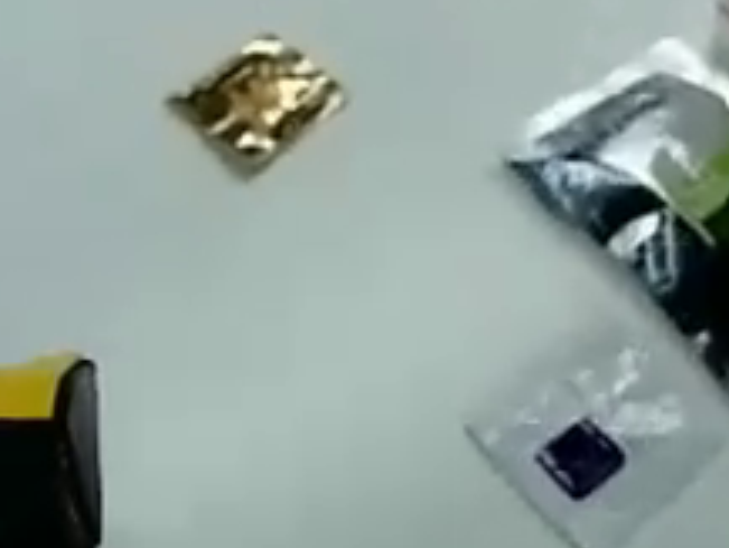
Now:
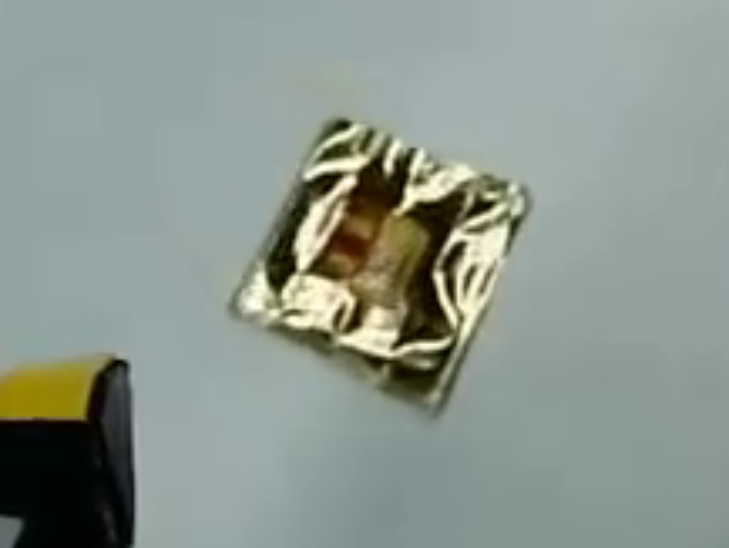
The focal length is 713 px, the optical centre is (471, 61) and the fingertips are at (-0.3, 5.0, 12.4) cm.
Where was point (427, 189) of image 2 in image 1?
[298, 77]
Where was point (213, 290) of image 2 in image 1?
[156, 91]
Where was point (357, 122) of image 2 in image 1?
[278, 37]
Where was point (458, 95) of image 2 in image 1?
[350, 35]
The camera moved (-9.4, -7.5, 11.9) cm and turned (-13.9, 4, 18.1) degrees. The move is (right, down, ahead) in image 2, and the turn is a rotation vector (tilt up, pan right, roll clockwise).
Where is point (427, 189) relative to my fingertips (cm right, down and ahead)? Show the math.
In image 1: (298, 77)
Lens distortion: small
Without the rotation = (298, 77) rotated by (13.9, -4, -18.1) degrees = (228, -33)
Disparity in y = -33 - 189 = -222 px
Pixels from centre = -33 - 61 = -94 px
Depth = (focal length * move down - pixels from centre * move ahead) / disparity = (713 * (-7.5) - (-94) * 11.9) / (-222) = (-5347.5 - (-1118.6)) / (-222) = -4228.9 / (-222) = 19.0 cm
Right of the camera = (x - centre x) * depth / focal length = (427 - 471) * 19.0 / 713 = -1.2 cm
Down from the camera = (y - centre y) * depth / focal length = (189 - 61) * 19.0 / 713 = 3.4 cm
From the fingertips = (right, down, depth) - fingertips = (-1.2, 3.4, 19.0) - (-0.3, 5.0, 12.4) = (-0.9, -1.6, 6.6) cm
Between the fingers? no
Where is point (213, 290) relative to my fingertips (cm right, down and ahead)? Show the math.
In image 1: (156, 91)
Lens distortion: large, but it mostly cancels out here
Without the rotation = (156, 91) rotated by (13.9, -4, -18.1) degrees = (93, 26)
Disparity in y = 26 - 290 = -264 px
Pixels from centre = 26 - 61 = -35 px
Depth = (focal length * move down - pixels from centre * move ahead) / disparity = (713 * (-7.5) - (-35) * 11.9) / (-264) = (-5347.5 - (-416.5)) / (-264) = -4931 / (-264) = 18.7 cm
Right of the camera: about -7.4 cm
Down from the camera: about 6.5 cm
From the fingertips = (right, down, depth) - fingertips = (-7.4, 6.5, 18.7) - (-0.3, 5.0, 12.4) = (-7.1, 1.5, 6.3) cm
Between the fingers? no
